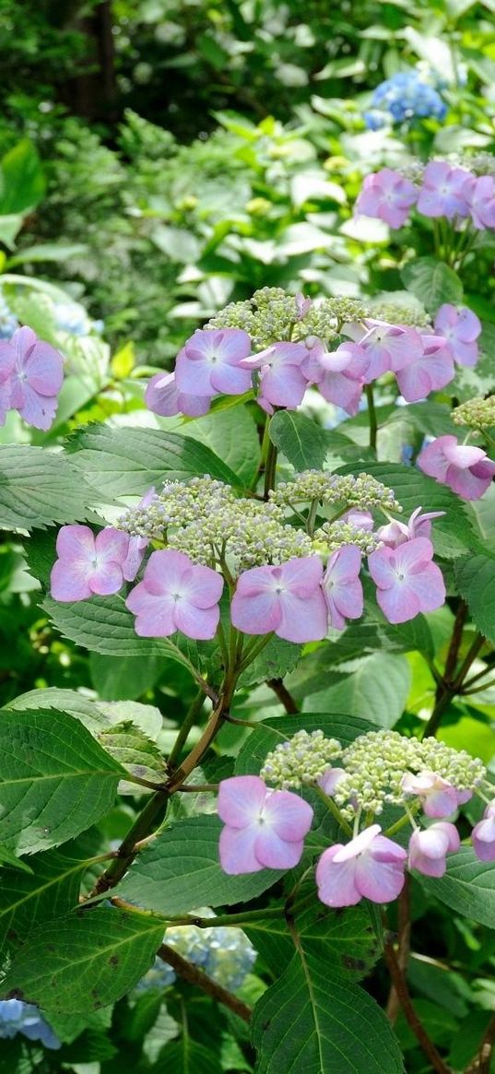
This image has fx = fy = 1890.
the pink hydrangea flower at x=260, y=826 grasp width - 31mm
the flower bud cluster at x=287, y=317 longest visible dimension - 59mm
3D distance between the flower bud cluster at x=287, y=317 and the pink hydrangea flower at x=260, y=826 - 210mm
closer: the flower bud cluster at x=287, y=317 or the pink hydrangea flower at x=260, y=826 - the pink hydrangea flower
